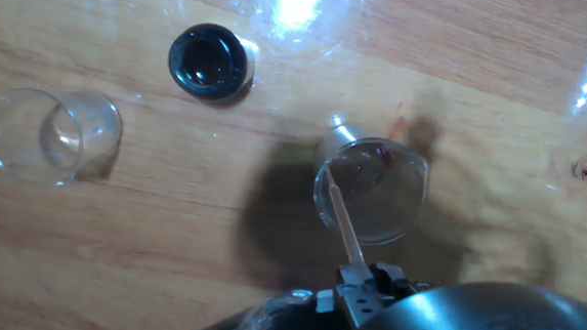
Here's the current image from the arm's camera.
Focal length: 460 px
Looking at this photo, what's the depth of the surface at x=544, y=222? Give it in meters.
0.438

What is the distance between the camera and the surface at x=147, y=272? Give it in meters.
0.468

Not the pixel distance, the real one: how far is the surface at x=147, y=272 from the surface at x=84, y=257? Give it in meters.
0.065

Camera-to-surface at x=475, y=50 range? Give it in meters.
0.408

How distant is the surface at x=544, y=222 from the surface at x=475, y=50? Give it in meters.
0.174

Give an estimate of the distance between the surface at x=544, y=83 and the surface at x=283, y=283. Give it in meters.
0.303

Depth reading at the surface at x=278, y=50? Give it in meters.
0.415

